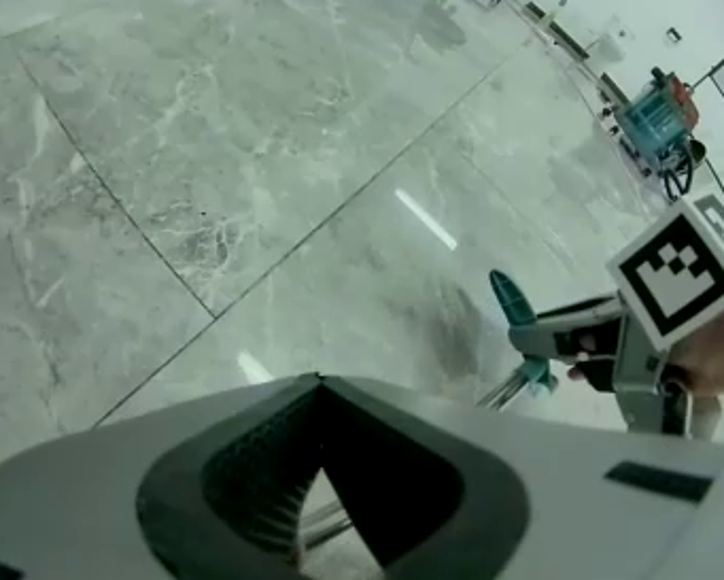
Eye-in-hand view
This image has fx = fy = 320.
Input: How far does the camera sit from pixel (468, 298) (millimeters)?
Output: The camera is 340 mm from pixel (468, 298).
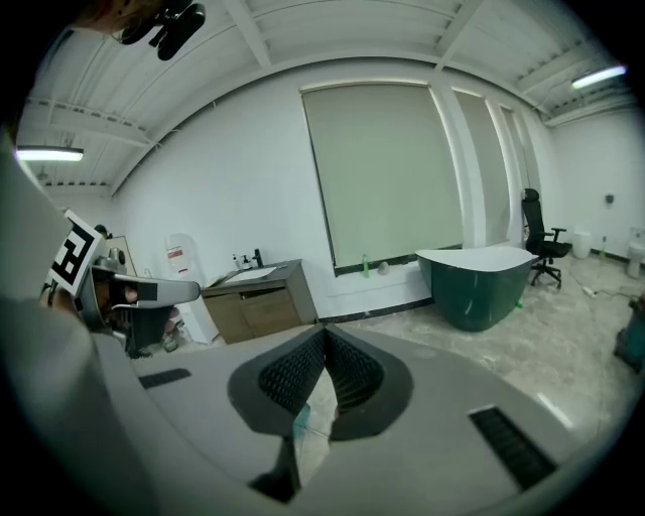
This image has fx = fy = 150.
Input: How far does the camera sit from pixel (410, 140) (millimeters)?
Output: The camera is 1255 mm from pixel (410, 140).
